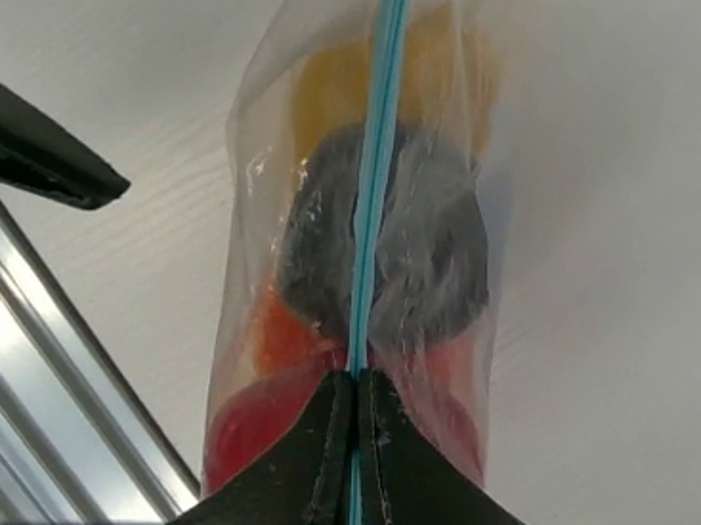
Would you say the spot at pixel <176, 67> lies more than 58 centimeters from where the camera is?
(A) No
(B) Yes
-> A
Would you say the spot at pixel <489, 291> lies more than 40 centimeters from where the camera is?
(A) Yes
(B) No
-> B
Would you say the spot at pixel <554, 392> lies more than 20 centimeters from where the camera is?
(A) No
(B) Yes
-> B
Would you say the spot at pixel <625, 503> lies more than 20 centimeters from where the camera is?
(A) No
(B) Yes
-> B
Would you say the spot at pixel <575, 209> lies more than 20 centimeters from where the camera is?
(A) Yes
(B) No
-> A
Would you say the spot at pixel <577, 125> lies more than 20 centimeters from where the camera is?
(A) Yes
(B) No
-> A
